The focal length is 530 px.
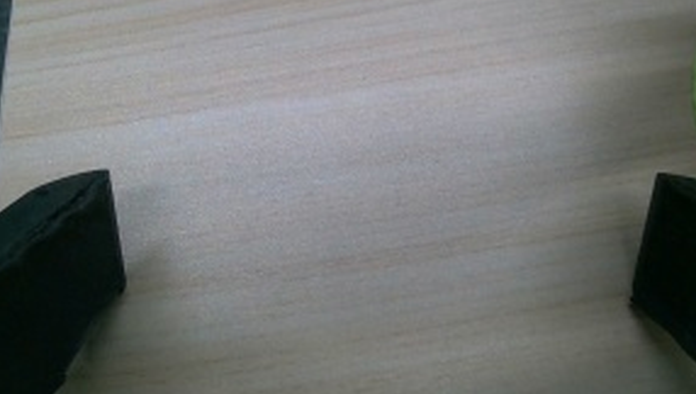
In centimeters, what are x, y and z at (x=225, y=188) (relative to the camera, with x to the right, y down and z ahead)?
(-2.4, -0.2, 10.3)

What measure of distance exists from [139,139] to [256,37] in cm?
3.5

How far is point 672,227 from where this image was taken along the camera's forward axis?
7.9cm

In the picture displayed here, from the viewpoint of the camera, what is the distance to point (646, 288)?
0.295ft

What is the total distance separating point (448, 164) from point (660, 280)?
42 mm

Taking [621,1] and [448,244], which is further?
[621,1]

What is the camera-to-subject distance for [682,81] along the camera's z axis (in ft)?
0.382

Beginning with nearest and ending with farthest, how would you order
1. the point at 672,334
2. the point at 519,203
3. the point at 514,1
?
the point at 672,334 < the point at 519,203 < the point at 514,1

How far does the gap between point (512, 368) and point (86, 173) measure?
0.077 m

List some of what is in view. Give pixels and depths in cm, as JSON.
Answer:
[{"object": "desk", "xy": [339, 117], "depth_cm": 11.0}]

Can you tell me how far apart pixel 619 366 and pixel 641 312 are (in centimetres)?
1.1

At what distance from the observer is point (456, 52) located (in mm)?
118

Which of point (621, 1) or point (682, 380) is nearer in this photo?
point (682, 380)

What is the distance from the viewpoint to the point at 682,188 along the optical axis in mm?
77

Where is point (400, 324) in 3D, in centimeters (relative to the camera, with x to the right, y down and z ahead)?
(0.9, 2.2, 9.4)

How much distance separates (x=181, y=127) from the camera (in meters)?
0.108

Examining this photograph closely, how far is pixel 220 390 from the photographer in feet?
0.294

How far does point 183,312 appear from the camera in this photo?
0.094 m
